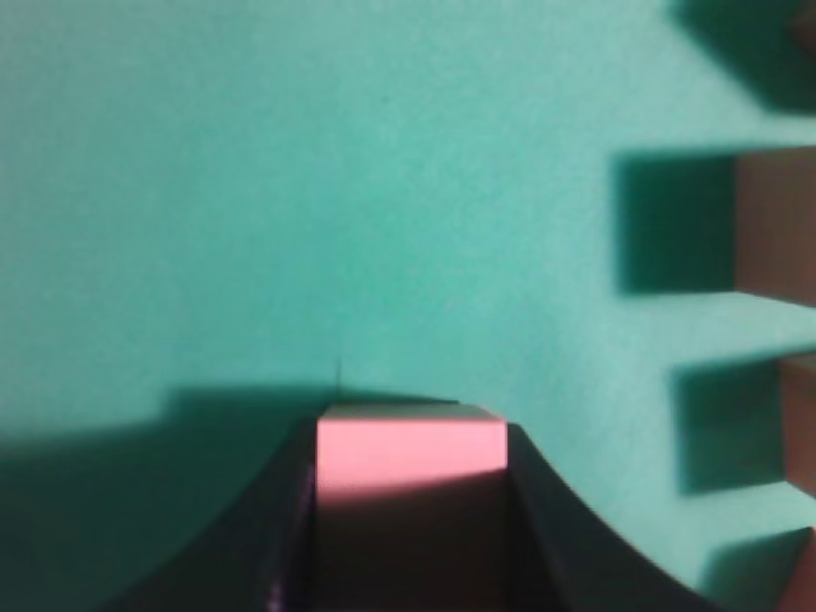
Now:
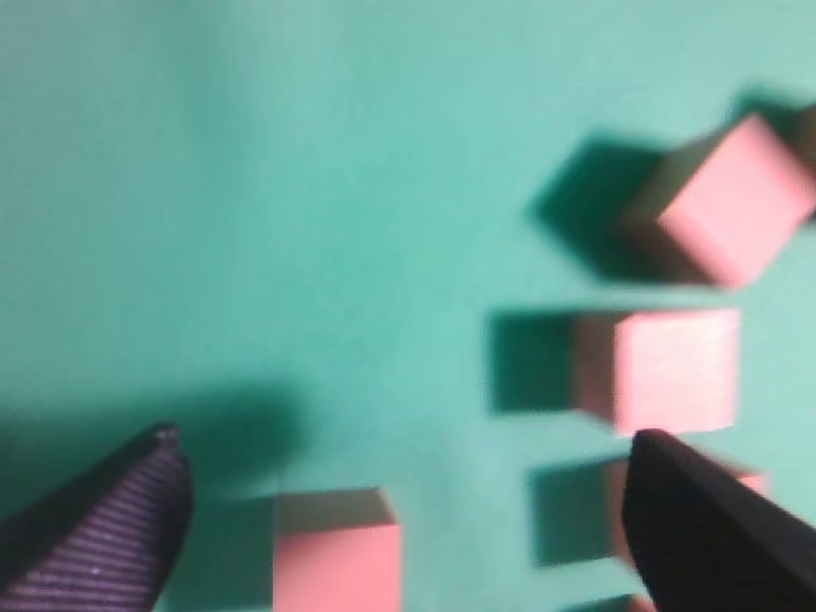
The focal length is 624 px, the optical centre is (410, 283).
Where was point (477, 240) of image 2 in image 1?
[598, 53]
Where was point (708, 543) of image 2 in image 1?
on the gripper
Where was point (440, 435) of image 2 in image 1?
[553, 327]
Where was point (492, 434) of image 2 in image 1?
[623, 323]
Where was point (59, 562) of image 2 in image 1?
on the gripper
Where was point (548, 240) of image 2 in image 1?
[700, 48]
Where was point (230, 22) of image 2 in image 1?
out of view
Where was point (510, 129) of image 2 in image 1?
out of view
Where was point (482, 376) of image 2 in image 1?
[608, 246]
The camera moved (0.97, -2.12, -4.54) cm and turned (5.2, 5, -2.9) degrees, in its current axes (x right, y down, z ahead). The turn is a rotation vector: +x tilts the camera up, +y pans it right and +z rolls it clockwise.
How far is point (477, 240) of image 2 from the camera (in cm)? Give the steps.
In image 1: (598, 53)
Lens distortion: small
Without the rotation = (598, 53) rotated by (-5.2, -5, 2.9) degrees = (545, 128)
Shift in y = 128 - 240 = -112 px
Pixels from centre = 128 - 283 = -155 px
Depth = (focal length * move down - pixels from centre * move ahead) / shift = (624 * (-2.12) - (-155) * (-4.54)) / (-112) = (-1322.88 - 703.7) / (-112) = -2026.58 / (-112) = 18.1 cm
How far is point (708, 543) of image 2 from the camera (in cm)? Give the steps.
In image 1: it moves with the camera, so can't triangulate
Estimated depth ≈ 7.9 cm
